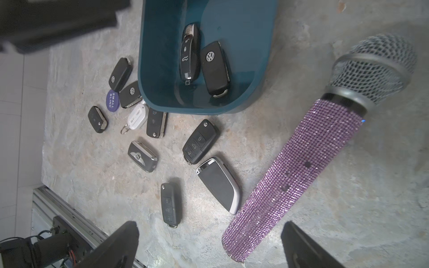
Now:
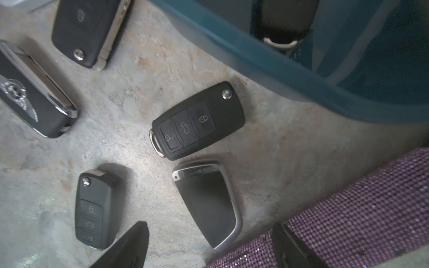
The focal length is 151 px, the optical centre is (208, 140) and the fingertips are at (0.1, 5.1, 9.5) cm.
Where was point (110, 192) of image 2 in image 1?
[173, 189]
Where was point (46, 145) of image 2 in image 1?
[148, 178]
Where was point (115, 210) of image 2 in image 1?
[177, 199]
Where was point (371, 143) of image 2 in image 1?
[299, 113]
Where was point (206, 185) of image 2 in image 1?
[212, 172]
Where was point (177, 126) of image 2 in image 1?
[190, 146]
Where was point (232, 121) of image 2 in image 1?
[211, 134]
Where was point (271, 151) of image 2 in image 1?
[243, 142]
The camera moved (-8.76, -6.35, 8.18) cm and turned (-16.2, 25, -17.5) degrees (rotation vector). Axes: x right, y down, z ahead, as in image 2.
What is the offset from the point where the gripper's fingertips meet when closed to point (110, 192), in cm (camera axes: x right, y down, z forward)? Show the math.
In image 1: (173, 189)
Lens distortion: small
Corrected for the turn = (173, 189) rotated by (16.2, -25, 17.5) degrees = (84, 124)
Parallax in y = 124 − 192 = -68 px
Pixels from centre = 124 − 140 = -16 px
Depth = (focal length × move down − pixels from centre × move ahead) / parallax = (151 × (-6.35) − (-16) × 8.18) / (-68) = (-958.85 − (-130.88)) / (-68) = -827.97 / (-68) = 12.2 cm
Right of the camera ≈ -8.0 cm
Down from the camera ≈ 3.9 cm
From the fingertips = (right, down, depth) − fingertips = (-8.0, 3.9, 12.2) − (0.1, 5.1, 9.5) = (-8.1, -1.2, 2.7) cm
Is that point where the fingertips would close? no
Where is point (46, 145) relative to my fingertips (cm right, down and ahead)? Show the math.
In image 1: (148, 178)
Lens distortion: small, but non-square pixels can throw off triangulation
Depth by eye ≈ 13.4 cm
Right of the camera = (x − centre x) × depth / focal length = (46 − 208) × 13.4 / 151 = -14.4 cm
Down from the camera = (y − centre y) × depth / focal length = (145 − 140) × 13.4 / 151 = 0.4 cm
From the fingertips = (right, down, depth) − fingertips = (-14.4, 0.4, 13.4) − (0.1, 5.1, 9.5) = (-14.5, -4.7, 3.9) cm
Is that point where the fingertips would close? no
